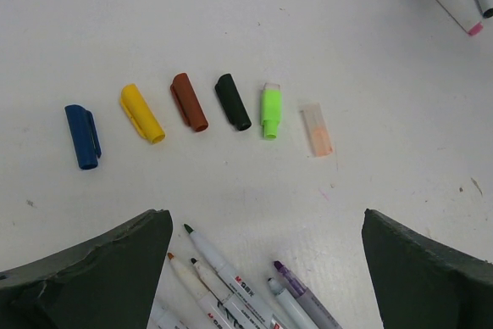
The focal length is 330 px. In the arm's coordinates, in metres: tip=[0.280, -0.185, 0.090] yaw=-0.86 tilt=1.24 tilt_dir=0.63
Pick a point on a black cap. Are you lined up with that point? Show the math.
Black cap: pixel (226, 90)
Spot straight below the gripper: (239, 243)
Error right in the image ≈ -0.015 m
Error up in the image ≈ 0.105 m
Image right, in the arm's axes = (cos(yaw), sin(yaw)) = (cos(-0.86), sin(-0.86)) = (0.652, -0.758)
Image up, in the arm's axes = (-sin(yaw), cos(yaw)) = (0.758, 0.652)
Move = error right × image right + error up × image up = -0.015 × (0.652, -0.758) + 0.105 × (0.758, 0.652) = (0.070, 0.080) m
Target = tip + move = (0.280, -0.185) + (0.070, 0.080) = (0.350, -0.105) m
Distance to move = √(0.070² + 0.080²) = 0.106 m
Lined up (within 0.02 m)? 0.106 ≥ 0.02, so no
